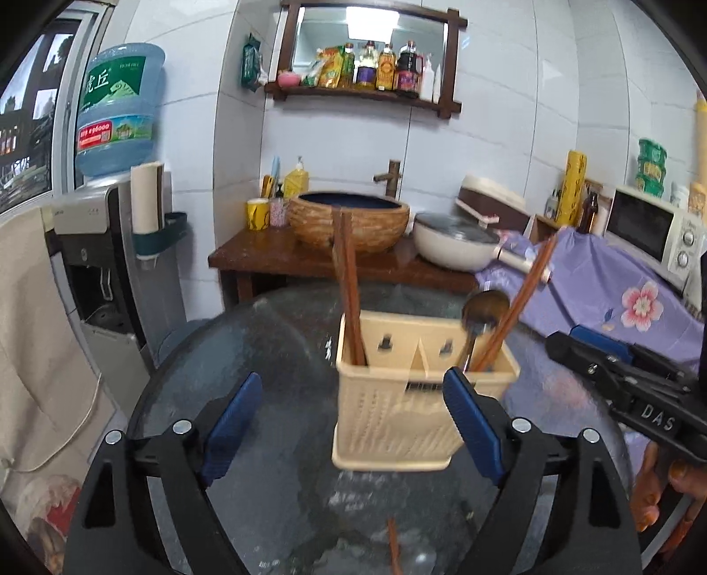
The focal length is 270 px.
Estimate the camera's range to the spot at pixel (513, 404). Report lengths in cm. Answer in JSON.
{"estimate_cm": 34}
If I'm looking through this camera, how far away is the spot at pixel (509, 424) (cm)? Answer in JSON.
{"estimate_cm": 7}
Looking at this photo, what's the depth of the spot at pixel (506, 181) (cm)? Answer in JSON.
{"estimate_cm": 100}
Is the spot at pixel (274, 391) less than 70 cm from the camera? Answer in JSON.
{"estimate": true}
